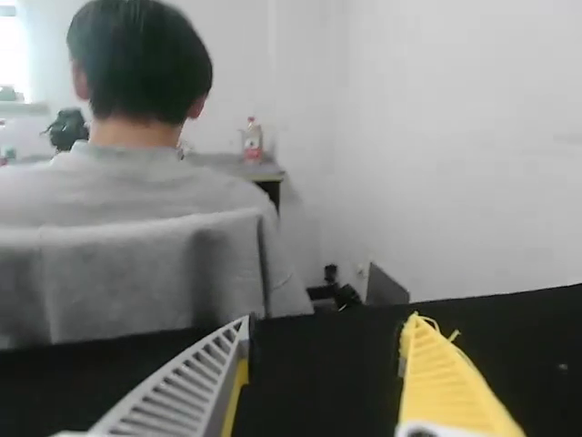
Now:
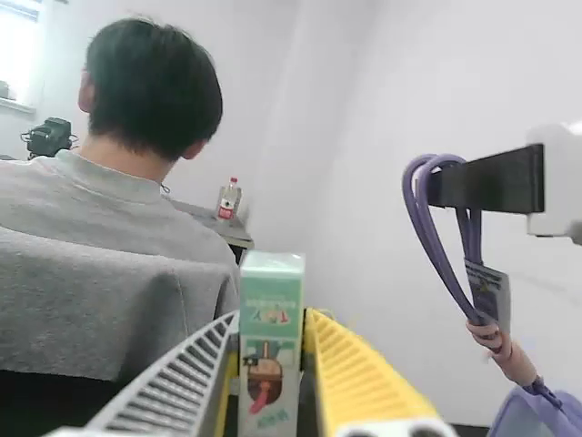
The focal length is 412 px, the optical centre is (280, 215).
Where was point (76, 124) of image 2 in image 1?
[85, 110]
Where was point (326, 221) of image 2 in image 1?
[352, 133]
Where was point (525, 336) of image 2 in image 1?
out of view
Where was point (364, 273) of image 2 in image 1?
[400, 174]
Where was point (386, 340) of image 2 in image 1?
[436, 233]
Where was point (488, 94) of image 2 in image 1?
out of view
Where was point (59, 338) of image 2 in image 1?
[129, 306]
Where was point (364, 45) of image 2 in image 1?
out of view
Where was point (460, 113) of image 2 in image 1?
out of view
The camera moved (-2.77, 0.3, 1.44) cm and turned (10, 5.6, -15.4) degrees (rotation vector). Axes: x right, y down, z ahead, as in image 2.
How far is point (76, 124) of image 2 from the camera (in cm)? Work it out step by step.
In image 1: (85, 110)
Lens distortion: small
Without the rotation = (85, 110) rotated by (-10, -5.6, 15.4) degrees = (69, 127)
Shift in x = 69 - 76 = -7 px, too small to triangulate
Depth ≈ 183.7 cm
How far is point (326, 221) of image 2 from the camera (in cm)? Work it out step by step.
In image 1: (352, 133)
Lens distortion: small
Without the rotation = (352, 133) rotated by (-10, -5.6, 15.4) degrees = (320, 222)
Shift in x = 320 - 326 = -6 px, too small to triangulate
Depth ≈ 179.9 cm
